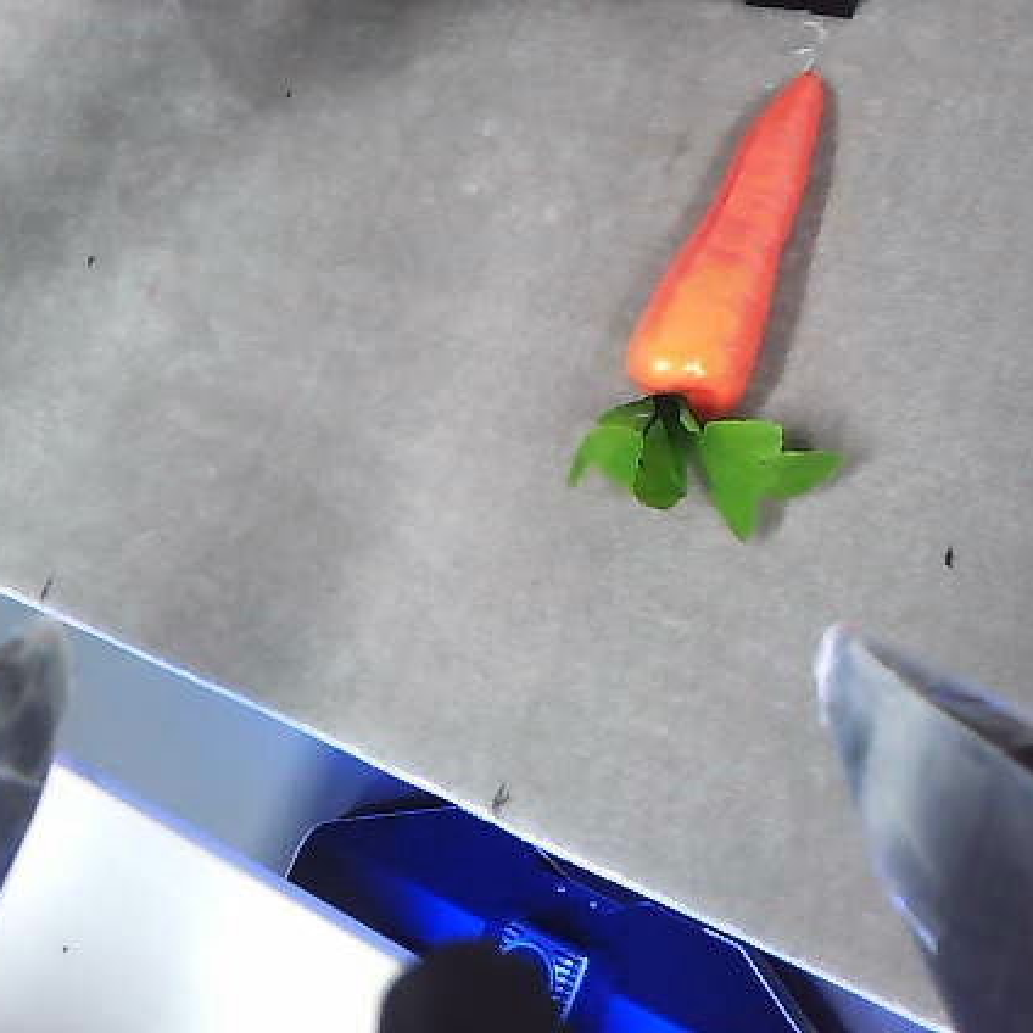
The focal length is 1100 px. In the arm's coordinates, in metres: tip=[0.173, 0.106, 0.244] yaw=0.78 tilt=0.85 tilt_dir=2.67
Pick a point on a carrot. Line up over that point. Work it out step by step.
Carrot: at (724, 264)
Going straight down, the gripper lands at: (705, 835)
Offset right in the picture ~ 0.027 m
Offset up in the picture ~ 0.178 m
Picture right, in the arm's axes = (cos(yaw), sin(yaw)) = (cos(0.78), sin(0.78)) = (0.711, 0.703)
Picture up, in the arm's axes = (-sin(yaw), cos(yaw)) = (-0.703, 0.711)
Move = offset right * picture right + offset up * picture up = 0.027 * (0.711, 0.703) + 0.178 * (-0.703, 0.711) = (-0.106, 0.146) m
New position = tip + move = (0.173, 0.106) + (-0.106, 0.146) = (0.067, 0.252) m
Length of the move = sqrt((-0.106)**2 + 0.146**2) = 0.180 m
Lined up already (within 0.02 m)? 0.180 >= 0.02, so no
